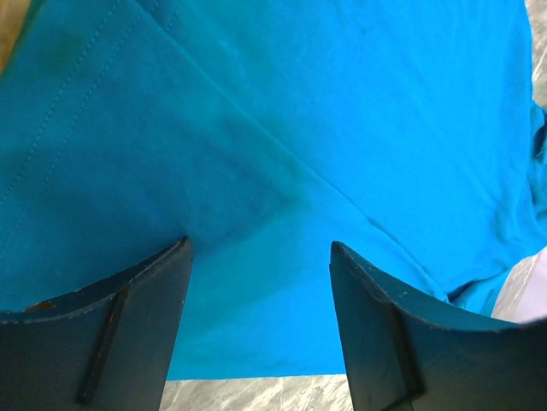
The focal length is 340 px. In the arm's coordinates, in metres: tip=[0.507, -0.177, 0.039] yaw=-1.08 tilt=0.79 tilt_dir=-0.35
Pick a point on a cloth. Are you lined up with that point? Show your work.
Cloth: at (267, 130)
Spot straight below the gripper: (235, 230)
Error right in the image ~ 0.018 m
Error up in the image ~ 0.047 m
Image right, in the arm's axes = (cos(yaw), sin(yaw)) = (cos(-1.08), sin(-1.08)) = (0.471, -0.882)
Image up, in the arm's axes = (-sin(yaw), cos(yaw)) = (0.882, 0.471)
Move = error right * image right + error up * image up = 0.018 * (0.471, -0.882) + 0.047 * (0.882, 0.471) = (0.050, 0.006) m
New position = tip + move = (0.507, -0.177) + (0.050, 0.006) = (0.557, -0.171) m
Distance to move = sqrt(0.050**2 + 0.006**2) = 0.050 m
Lined up (within 0.02 m)? 0.050 >= 0.02, so no
